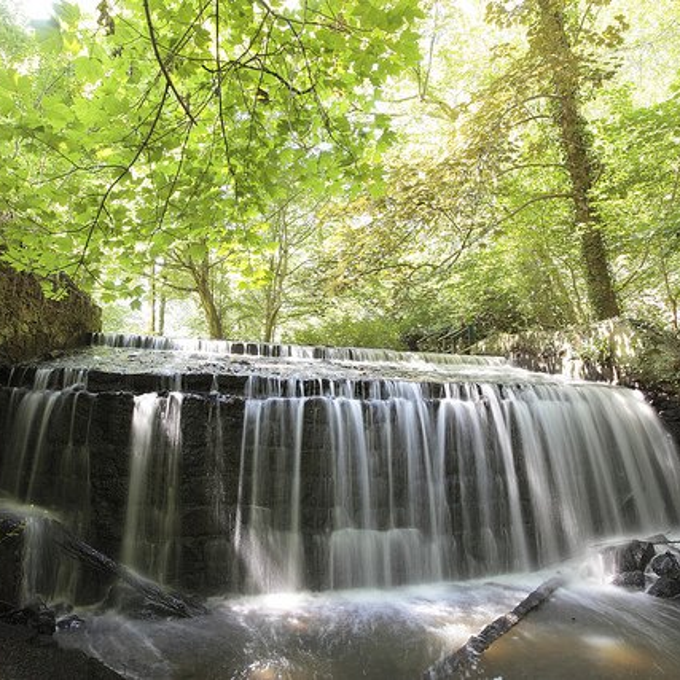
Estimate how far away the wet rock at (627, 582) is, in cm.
536.9
